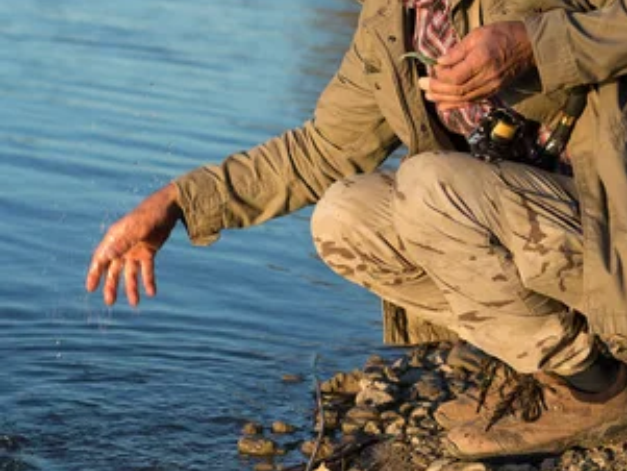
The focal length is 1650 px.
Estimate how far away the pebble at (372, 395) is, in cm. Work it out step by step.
Edges: (355, 400), (395, 400)
Physical span ≈ 10.1 cm
Apparent span = 395 - 355 = 40 px
Distance from the camera = focal length · physical span / apparent span = 1650 · 10.1 / 40 = 416.6 cm
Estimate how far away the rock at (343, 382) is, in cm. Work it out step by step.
Edges: (321, 388), (360, 382)
Physical span ≈ 10.4 cm
Apparent span = √((360 - 321)² + (388 - 382)²) = 39 px
Distance from the camera = focal length · physical span / apparent span = 1650 · 10.4 / 39 = 440.0 cm
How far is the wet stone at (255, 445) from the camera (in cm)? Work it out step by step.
Edges: (237, 444), (277, 450)
Physical span ≈ 9.5 cm
Apparent span = √((277 - 237)² + (450 - 444)²) = 40 px
Distance from the camera = focal length · physical span / apparent span = 1650 · 9.5 / 40 = 391.9 cm
